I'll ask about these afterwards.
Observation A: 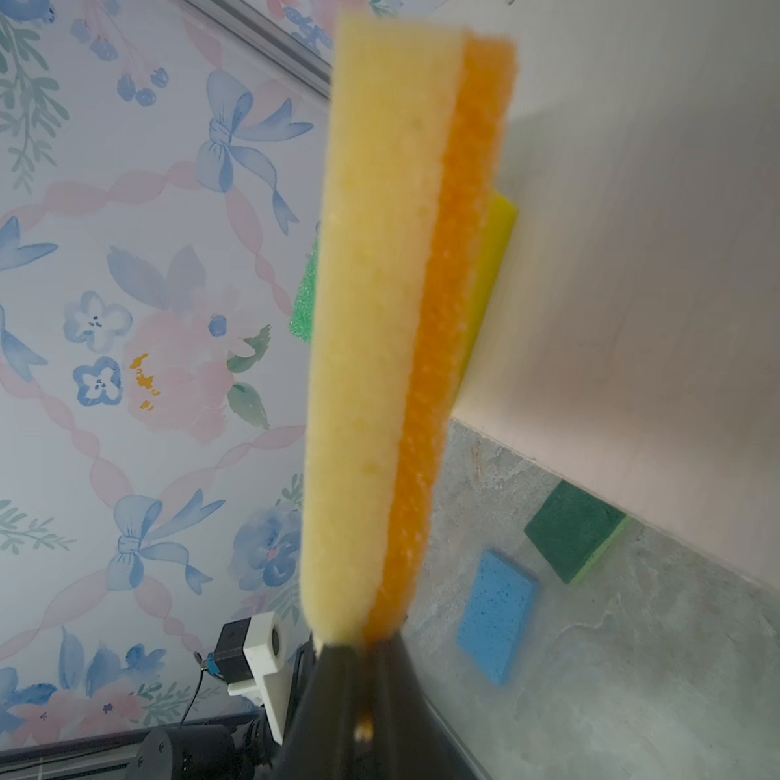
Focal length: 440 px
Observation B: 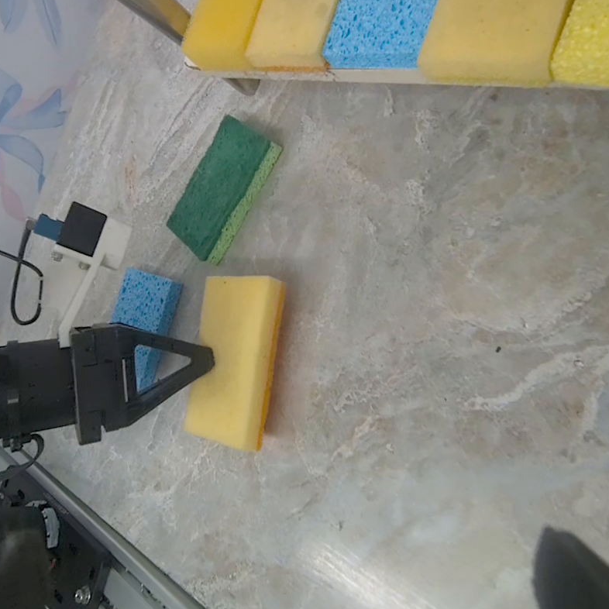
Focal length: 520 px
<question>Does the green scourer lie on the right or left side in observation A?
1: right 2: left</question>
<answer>1</answer>
